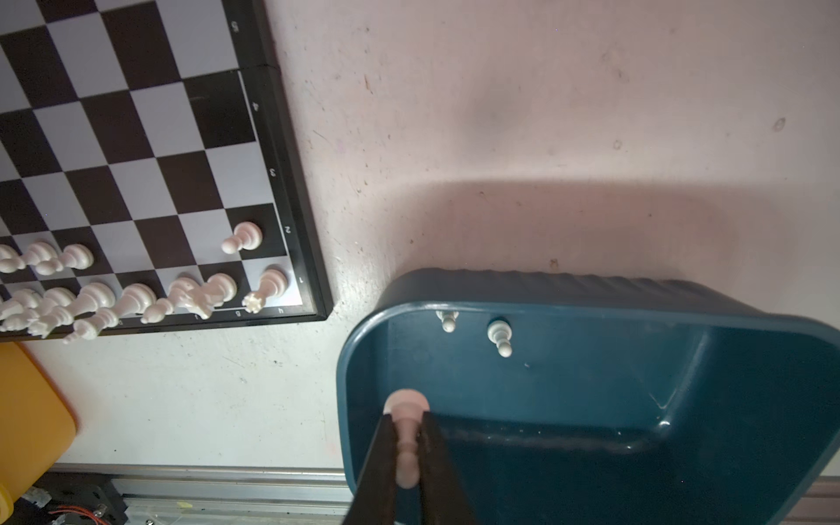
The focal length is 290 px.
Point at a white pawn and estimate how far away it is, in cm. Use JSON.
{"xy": [246, 239], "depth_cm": 17.3}
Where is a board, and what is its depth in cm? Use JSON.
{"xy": [150, 148], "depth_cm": 16.8}
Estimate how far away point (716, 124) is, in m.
0.15
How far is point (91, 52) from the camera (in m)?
0.15
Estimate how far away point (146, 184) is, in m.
0.18
